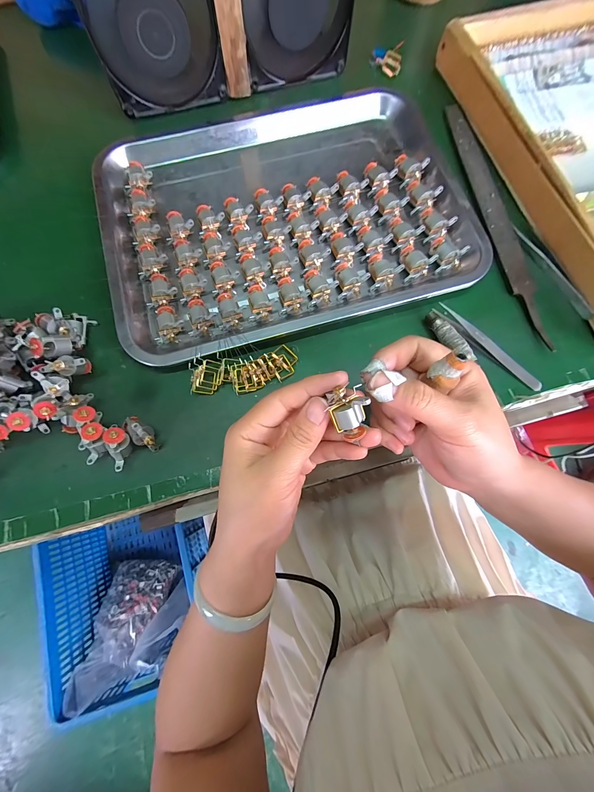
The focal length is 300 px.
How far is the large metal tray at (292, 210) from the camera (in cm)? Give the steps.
Edges: (106, 275), (461, 187)
Real size across the view ~ 36.6 cm
Size in the image = sqrt((461 - 106)**2 + (275 - 187)**2) = 366 px
Distance = focal length * real size / size in the image = 300 * 36.6 / 366 = 30.0 cm
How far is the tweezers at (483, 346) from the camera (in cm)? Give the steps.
Edges: (439, 305), (541, 389)
Real size across the view ~ 11.8 cm
Size in the image = sqrt((541 - 439)**2 + (389 - 305)**2) = 132 px
Distance = focal length * real size / size in the image = 300 * 11.8 / 132 = 26.8 cm
